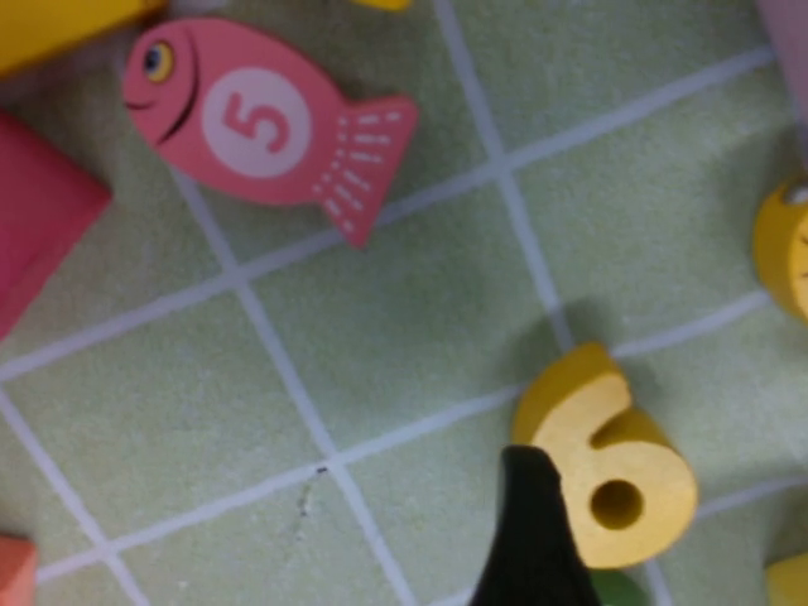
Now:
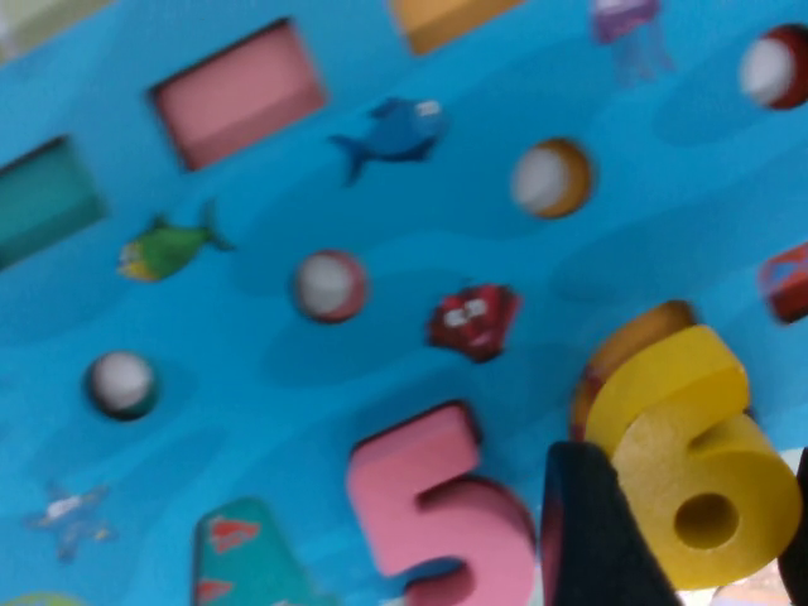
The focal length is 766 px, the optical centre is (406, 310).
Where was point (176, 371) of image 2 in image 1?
out of view
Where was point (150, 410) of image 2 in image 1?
out of view
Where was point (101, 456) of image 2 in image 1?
out of view
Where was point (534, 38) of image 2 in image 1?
out of view
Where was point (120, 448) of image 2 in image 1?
out of view
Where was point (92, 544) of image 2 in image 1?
out of view
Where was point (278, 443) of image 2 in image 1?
out of view
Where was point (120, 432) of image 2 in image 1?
out of view
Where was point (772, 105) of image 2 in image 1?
out of view
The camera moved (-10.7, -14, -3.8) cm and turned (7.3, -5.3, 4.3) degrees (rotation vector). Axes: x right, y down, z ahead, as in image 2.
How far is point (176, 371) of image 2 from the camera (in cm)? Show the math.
Match in image 1: out of view, so can't triangulate
Depth by eye ≈ 12.4 cm
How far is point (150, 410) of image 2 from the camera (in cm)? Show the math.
Match in image 1: out of view, so can't triangulate
Depth by eye ≈ 12.6 cm
